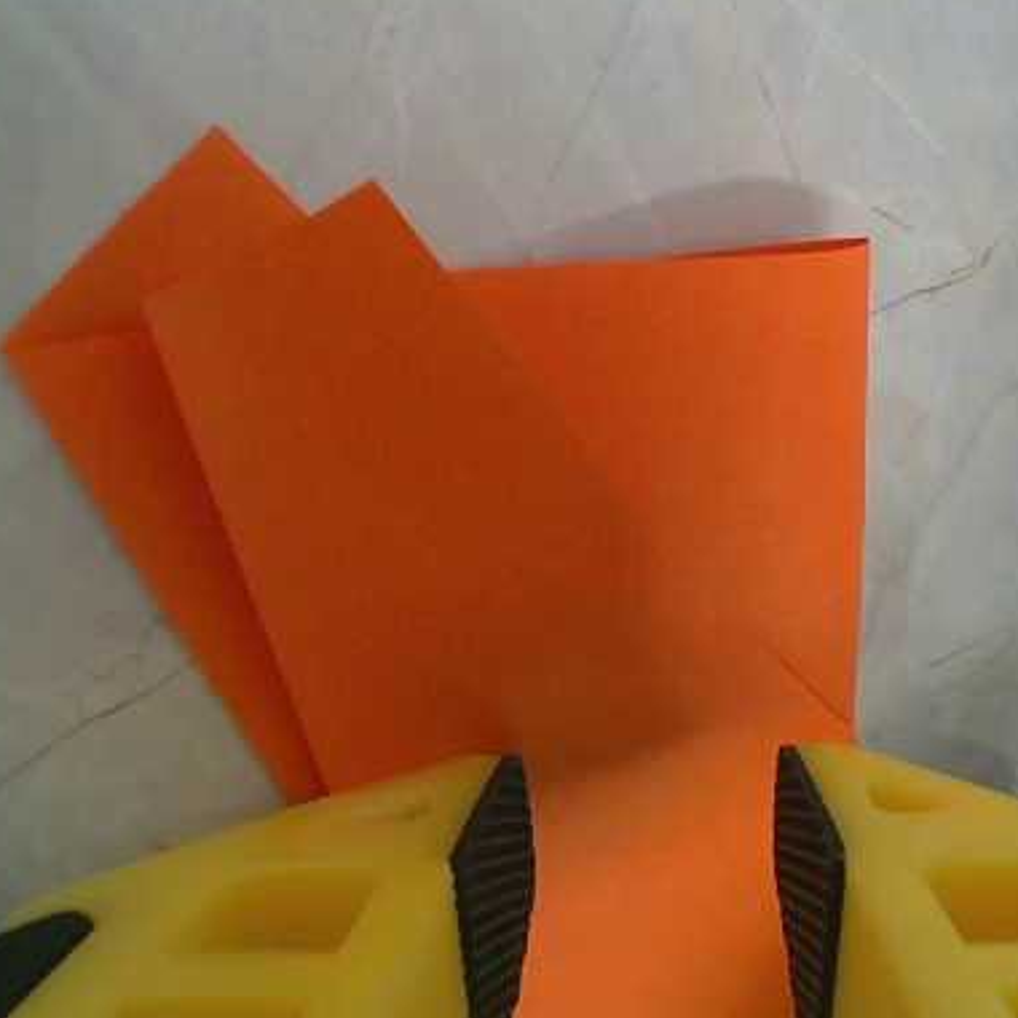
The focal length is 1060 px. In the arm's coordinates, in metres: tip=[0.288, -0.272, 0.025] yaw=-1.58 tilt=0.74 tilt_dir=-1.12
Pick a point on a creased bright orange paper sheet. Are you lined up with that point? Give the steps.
Creased bright orange paper sheet: at (539, 504)
Where the gripper would land if lowered vertically: (600, 770)
Offset right in the image ≈ -0.006 m
Offset up in the image ≈ 0.027 m
Image right, in the arm's axes = (cos(yaw), sin(yaw)) = (cos(-1.58), sin(-1.58)) = (-0.009, -1.000)
Image up, in the arm's axes = (-sin(yaw), cos(yaw)) = (1.000, -0.009)
Move = offset right × image right + offset up × image up = -0.006 × (-0.009, -1.000) + 0.027 × (1.000, -0.009) = (0.027, 0.006) m
Goal = tip + move = (0.288, -0.272) + (0.027, 0.006) = (0.315, -0.266) m
Distance to move = √(0.027² + 0.006²) = 0.028 m
Lined up (within 0.02 m)? 0.028 ≥ 0.02, so no
